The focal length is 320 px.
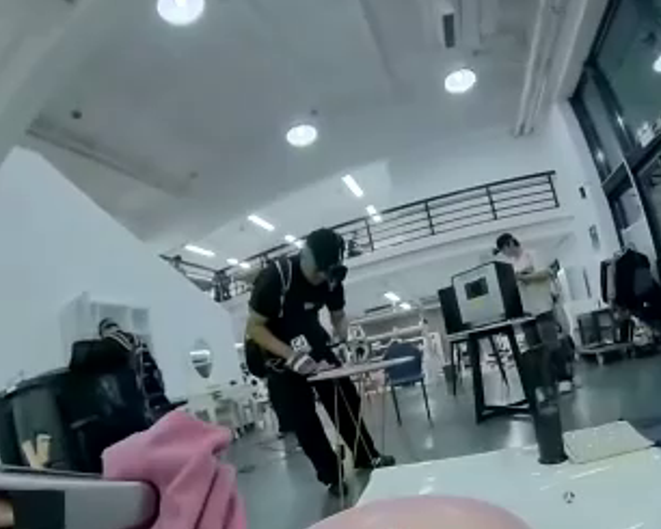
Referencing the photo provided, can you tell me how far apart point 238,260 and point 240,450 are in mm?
4207

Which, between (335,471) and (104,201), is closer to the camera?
(335,471)

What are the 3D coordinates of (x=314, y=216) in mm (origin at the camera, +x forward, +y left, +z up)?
(6520, 311, 907)

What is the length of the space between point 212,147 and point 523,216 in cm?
533.9

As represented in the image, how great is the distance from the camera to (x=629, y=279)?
3.18 metres

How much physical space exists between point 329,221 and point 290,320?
486.5 cm

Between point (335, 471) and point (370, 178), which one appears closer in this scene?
point (335, 471)

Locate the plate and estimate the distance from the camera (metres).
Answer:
[430, 525], 0.258 metres

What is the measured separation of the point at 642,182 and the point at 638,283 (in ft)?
4.38

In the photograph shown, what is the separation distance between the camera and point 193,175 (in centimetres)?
622.1

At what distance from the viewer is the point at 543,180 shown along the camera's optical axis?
5.27 m

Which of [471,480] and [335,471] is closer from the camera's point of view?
[471,480]

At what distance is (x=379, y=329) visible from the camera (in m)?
5.41

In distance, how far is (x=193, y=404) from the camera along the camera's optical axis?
3.51m

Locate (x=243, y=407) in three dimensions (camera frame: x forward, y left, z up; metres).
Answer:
(4.084, 1.228, -1.831)

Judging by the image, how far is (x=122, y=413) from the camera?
177.6 centimetres

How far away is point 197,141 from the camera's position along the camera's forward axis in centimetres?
551.4

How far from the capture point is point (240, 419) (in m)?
3.92
